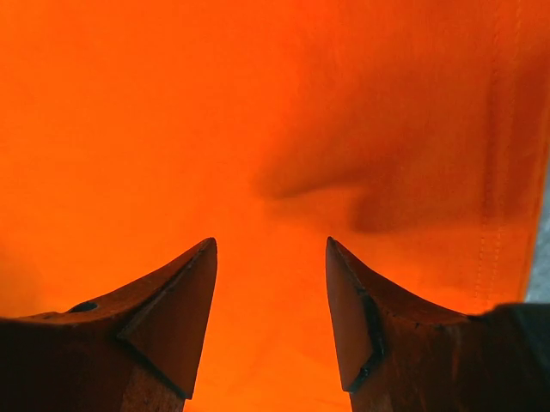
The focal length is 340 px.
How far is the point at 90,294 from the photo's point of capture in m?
0.31

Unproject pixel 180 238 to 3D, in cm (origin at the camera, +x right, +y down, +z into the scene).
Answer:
(-6.9, 2.3, 23.1)

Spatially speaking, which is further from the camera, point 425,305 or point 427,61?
point 427,61

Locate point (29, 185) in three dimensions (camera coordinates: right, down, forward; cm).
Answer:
(-19.8, -1.5, 26.3)

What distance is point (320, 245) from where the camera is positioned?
0.19 m

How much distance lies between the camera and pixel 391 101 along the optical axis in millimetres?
138

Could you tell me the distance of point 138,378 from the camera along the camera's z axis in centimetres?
7.1

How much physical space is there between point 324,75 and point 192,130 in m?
0.08

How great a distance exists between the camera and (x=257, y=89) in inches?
6.14

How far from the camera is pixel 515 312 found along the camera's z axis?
0.03 meters

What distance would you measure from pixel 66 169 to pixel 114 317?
21.3 cm

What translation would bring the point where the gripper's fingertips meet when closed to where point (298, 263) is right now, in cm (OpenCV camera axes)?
(1.5, 1.7, 5.3)

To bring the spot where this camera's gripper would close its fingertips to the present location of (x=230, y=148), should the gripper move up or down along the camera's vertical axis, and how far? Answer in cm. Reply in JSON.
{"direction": "up", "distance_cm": 4.8}

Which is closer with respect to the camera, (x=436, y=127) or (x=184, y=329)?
(x=184, y=329)

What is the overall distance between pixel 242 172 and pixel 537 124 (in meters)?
0.13

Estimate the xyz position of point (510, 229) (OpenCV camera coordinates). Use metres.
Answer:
(0.101, 0.011, 0.148)

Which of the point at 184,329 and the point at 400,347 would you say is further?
the point at 184,329

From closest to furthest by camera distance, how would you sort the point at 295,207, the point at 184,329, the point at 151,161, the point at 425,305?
the point at 425,305 → the point at 184,329 → the point at 295,207 → the point at 151,161

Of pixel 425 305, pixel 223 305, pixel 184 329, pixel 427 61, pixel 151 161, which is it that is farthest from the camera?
pixel 223 305

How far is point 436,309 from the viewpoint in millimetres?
75

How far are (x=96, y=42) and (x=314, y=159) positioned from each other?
5.06 inches

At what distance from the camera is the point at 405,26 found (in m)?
0.12

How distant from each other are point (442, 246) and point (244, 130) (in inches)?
4.44

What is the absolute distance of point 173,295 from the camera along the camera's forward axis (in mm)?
91

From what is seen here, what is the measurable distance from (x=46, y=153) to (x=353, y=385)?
250mm

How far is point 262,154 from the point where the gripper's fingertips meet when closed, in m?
0.05

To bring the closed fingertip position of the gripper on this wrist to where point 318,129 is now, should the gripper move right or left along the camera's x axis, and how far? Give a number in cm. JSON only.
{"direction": "right", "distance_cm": 2.2}
